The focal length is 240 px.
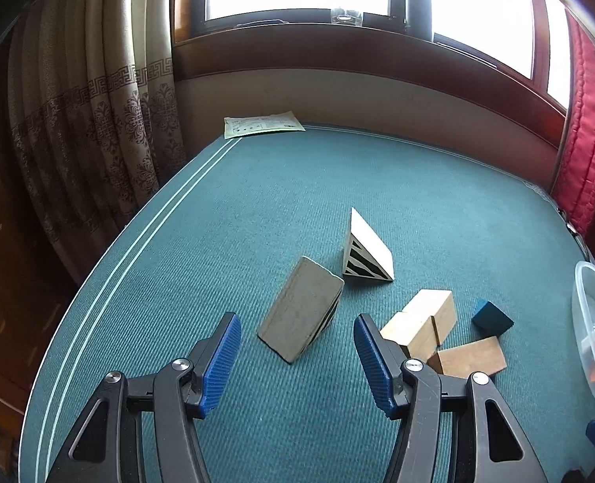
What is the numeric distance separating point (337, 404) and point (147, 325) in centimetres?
13.5

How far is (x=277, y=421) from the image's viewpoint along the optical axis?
0.10m

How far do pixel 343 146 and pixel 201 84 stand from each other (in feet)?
1.33

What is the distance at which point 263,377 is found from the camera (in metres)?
0.12

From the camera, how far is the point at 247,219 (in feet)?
0.73

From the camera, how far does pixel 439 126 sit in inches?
17.10

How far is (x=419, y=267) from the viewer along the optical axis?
185mm

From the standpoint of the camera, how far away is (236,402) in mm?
109

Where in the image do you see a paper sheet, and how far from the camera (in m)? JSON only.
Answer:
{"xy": [262, 124], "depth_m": 0.422}

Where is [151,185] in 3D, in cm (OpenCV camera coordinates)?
(-37.5, -14.9, 53.2)

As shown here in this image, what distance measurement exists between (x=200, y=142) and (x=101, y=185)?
1.054 ft

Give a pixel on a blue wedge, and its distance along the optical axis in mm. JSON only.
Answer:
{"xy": [489, 317], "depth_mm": 131}

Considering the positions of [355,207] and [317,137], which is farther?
[317,137]

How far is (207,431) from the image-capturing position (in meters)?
0.10

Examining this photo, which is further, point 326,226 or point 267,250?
point 326,226

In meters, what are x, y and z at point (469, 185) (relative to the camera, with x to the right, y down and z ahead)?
(0.268, -0.091, 0.304)

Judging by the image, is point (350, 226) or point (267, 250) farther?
point (267, 250)

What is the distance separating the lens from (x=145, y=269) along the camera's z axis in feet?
0.58

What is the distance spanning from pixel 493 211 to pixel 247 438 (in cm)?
37.7

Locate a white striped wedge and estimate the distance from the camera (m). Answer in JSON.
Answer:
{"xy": [368, 251], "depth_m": 0.159}

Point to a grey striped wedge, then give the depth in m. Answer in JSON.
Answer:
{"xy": [302, 319], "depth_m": 0.129}

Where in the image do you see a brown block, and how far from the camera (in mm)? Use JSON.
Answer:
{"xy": [473, 357], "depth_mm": 112}
